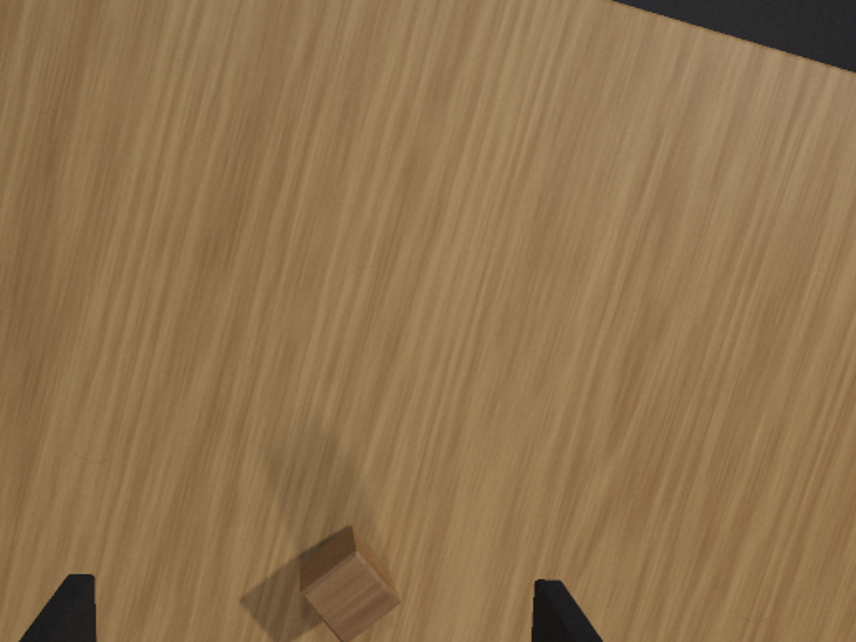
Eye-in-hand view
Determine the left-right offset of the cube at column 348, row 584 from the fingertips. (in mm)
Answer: For the cube at column 348, row 584: 13 mm to the right.
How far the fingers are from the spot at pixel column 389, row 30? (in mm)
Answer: Around 233 mm to the spot at pixel column 389, row 30.
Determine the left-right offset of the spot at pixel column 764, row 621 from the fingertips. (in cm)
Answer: From here, 20.7 cm to the right.
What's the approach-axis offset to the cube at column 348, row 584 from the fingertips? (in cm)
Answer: Still 11.7 cm.
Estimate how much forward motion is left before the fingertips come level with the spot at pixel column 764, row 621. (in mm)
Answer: Approximately 151 mm.
